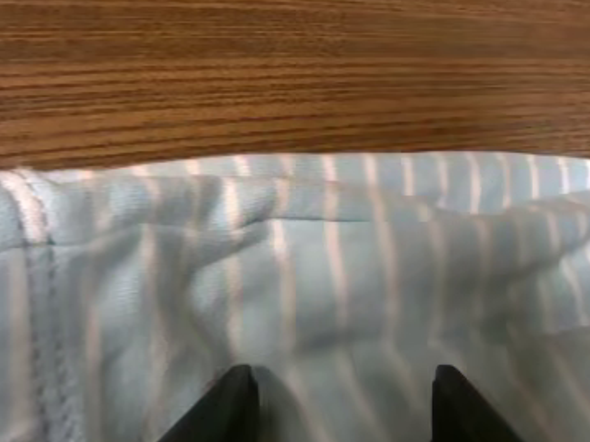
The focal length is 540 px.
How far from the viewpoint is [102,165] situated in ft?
0.368

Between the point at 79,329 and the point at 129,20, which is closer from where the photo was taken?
the point at 79,329

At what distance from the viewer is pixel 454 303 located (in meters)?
0.118

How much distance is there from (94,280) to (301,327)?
3.9cm

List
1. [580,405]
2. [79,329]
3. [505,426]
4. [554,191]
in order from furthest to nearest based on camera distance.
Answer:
[554,191]
[580,405]
[79,329]
[505,426]

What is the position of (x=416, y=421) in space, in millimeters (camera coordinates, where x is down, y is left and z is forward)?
(41, -25, 109)

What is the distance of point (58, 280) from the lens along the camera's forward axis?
94 millimetres

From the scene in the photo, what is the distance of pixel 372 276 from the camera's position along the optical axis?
11.2 centimetres

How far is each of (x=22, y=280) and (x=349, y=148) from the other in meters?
0.074

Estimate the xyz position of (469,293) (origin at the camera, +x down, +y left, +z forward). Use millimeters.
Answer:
(17, -40, 120)

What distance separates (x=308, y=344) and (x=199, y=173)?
42mm

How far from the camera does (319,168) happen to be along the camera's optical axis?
0.123m

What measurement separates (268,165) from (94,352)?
0.051m

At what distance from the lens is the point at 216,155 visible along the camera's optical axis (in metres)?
0.120

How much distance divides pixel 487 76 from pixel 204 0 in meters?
0.081

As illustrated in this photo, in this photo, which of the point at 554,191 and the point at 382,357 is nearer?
the point at 382,357

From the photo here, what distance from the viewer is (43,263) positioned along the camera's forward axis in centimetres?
9.4

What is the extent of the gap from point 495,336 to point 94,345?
0.280 ft

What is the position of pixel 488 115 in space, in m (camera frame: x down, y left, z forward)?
(-0.030, -0.055, 0.146)

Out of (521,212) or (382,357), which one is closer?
(382,357)

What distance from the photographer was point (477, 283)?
0.396 feet

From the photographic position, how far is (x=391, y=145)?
0.438 ft

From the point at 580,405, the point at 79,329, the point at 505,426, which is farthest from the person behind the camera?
the point at 580,405
